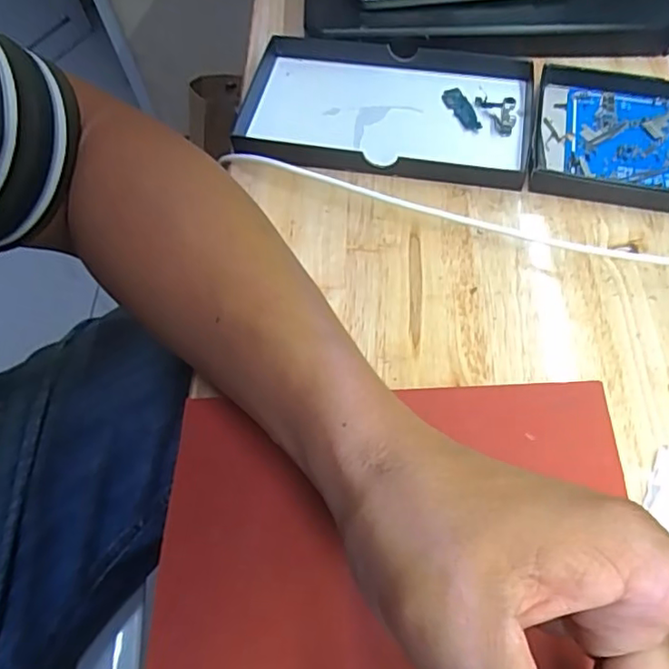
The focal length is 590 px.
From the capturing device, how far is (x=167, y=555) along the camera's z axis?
244mm

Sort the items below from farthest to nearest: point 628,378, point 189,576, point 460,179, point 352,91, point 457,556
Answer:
1. point 352,91
2. point 460,179
3. point 628,378
4. point 189,576
5. point 457,556

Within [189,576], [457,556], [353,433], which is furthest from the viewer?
[189,576]

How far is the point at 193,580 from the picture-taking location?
0.24m

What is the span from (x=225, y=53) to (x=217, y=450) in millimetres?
829

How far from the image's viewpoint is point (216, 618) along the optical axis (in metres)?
0.23

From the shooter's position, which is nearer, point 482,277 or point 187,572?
point 187,572

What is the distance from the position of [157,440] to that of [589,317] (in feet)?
1.06

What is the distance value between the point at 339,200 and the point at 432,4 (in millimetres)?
169

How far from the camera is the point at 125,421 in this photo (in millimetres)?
453

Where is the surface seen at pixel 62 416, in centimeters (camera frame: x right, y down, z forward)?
(-19.2, 6.0, 44.9)

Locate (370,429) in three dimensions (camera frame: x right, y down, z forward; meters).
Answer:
(0.012, 0.030, 0.182)

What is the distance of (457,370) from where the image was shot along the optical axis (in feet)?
0.93

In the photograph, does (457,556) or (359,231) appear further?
(359,231)

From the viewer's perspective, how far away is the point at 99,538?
1.460 ft

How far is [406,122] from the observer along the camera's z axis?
38.0 cm

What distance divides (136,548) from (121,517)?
0.03m

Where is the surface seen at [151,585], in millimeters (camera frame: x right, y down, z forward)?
(-161, 225, 542)

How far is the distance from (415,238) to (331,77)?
15.5 centimetres

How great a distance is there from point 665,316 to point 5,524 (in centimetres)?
43.3

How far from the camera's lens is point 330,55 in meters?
0.41

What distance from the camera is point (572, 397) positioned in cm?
26.4

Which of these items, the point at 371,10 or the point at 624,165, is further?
the point at 371,10
